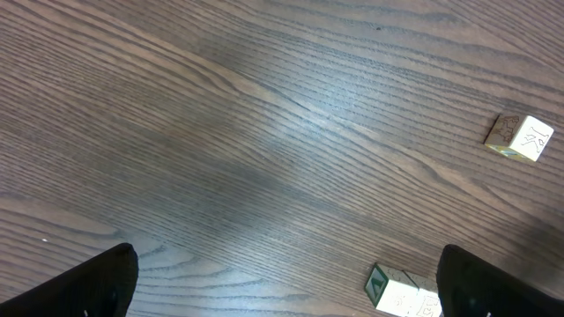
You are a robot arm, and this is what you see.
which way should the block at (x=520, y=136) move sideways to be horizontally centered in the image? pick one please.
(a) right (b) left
(b)

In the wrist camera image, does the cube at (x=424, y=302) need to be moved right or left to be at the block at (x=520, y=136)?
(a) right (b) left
(a)

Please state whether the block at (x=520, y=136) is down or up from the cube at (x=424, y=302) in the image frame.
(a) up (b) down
(a)

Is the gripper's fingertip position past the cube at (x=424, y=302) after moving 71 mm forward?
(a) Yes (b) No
(b)

